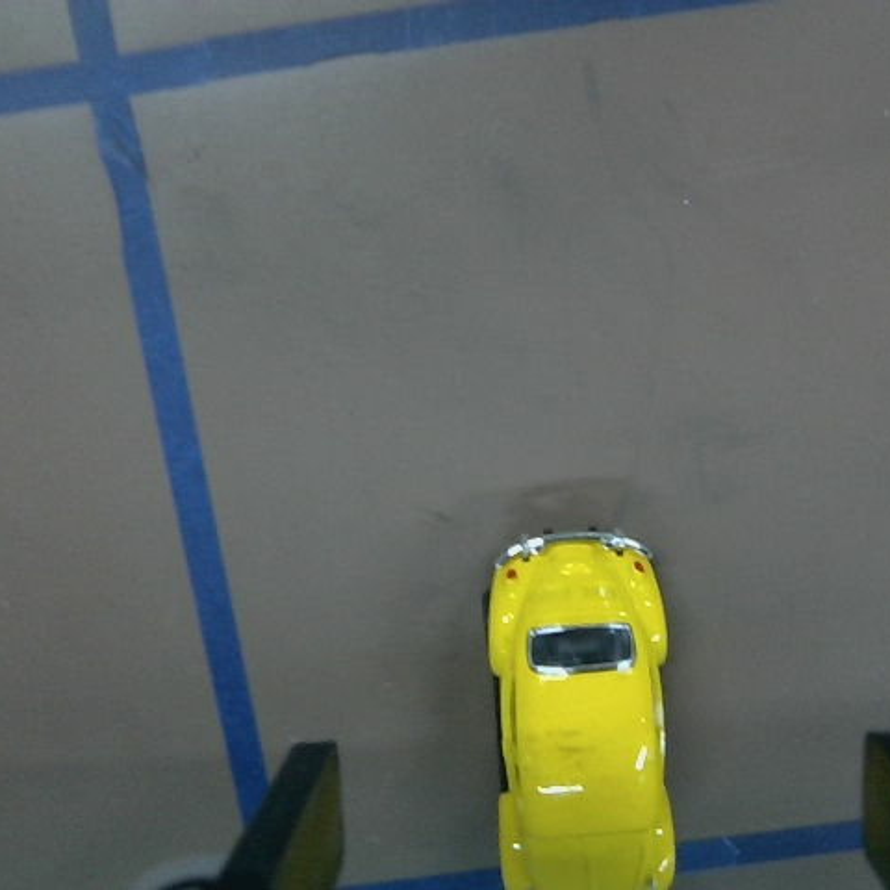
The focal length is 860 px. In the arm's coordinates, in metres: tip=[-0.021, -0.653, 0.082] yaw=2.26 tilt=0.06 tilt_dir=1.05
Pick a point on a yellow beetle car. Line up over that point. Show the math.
Yellow beetle car: pixel (575, 610)
Where the gripper would land: (580, 669)
Error right in the image: about 0.000 m
Error up in the image: about 0.012 m
Image right, in the arm's axes = (cos(yaw), sin(yaw)) = (cos(2.26), sin(2.26)) = (-0.636, 0.772)
Image up, in the arm's axes = (-sin(yaw), cos(yaw)) = (-0.772, -0.636)
Move = error right * image right + error up * image up = 0.000 * (-0.636, 0.772) + 0.012 * (-0.772, -0.636) = (-0.009, -0.008) m
Target = tip + move = (-0.021, -0.653) + (-0.009, -0.008) = (-0.030, -0.661) m
Length of the move = sqrt((-0.009)^2 + (-0.008)^2) = 0.012 m
Lined up before moving (within 0.02 m)? 0.012 < 0.02, so yes
